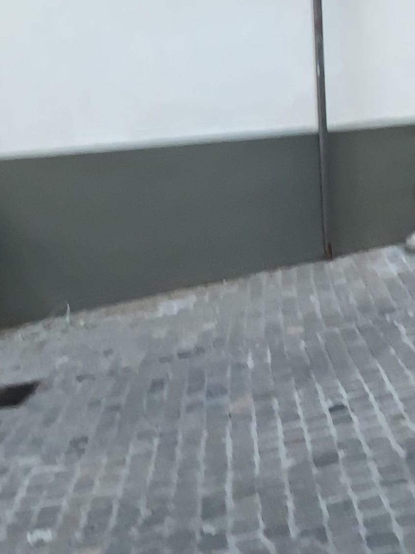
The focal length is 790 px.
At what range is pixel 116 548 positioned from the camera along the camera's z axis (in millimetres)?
2732

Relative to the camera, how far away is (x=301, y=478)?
2.89m

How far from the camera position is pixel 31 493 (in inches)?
130

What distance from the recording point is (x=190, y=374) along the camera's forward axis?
169 inches

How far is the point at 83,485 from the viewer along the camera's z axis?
3253mm

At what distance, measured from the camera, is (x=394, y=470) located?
2782mm

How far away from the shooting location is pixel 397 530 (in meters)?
2.45

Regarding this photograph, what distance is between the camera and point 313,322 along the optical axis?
183 inches

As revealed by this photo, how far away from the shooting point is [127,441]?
3583 millimetres
